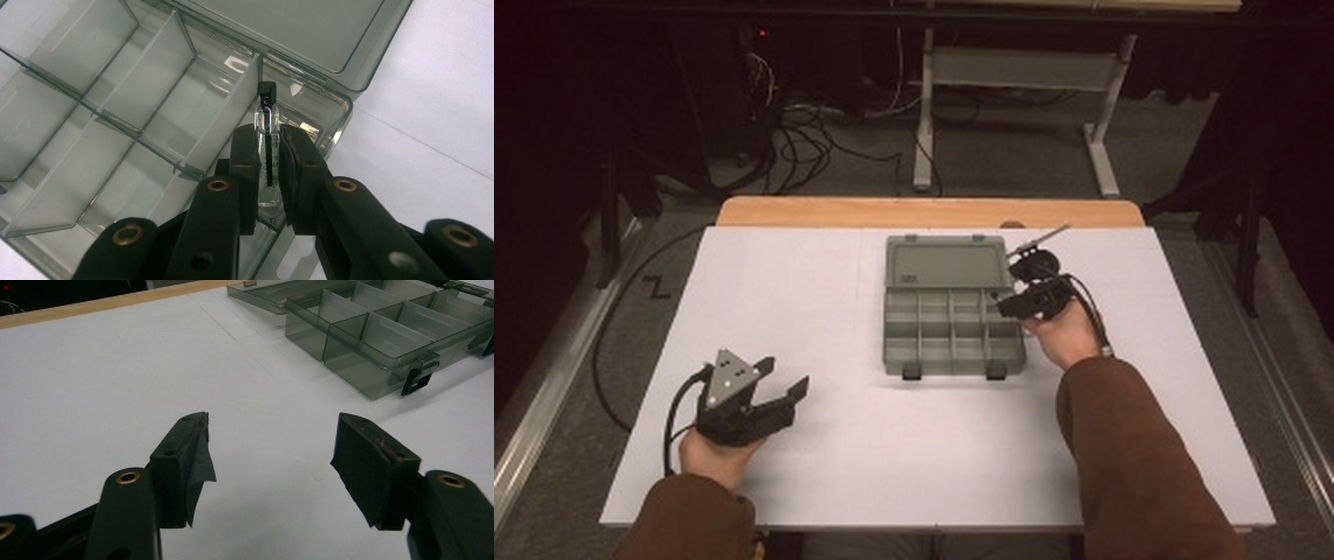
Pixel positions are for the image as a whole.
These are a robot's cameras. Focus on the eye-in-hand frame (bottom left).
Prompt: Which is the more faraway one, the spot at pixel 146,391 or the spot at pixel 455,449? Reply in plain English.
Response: The spot at pixel 146,391 is the farther one.

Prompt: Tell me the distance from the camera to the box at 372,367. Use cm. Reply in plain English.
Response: Somewhere near 19.1 cm.

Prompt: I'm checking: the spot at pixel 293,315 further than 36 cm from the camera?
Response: no

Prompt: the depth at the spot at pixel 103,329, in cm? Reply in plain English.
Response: The depth is 29.5 cm.

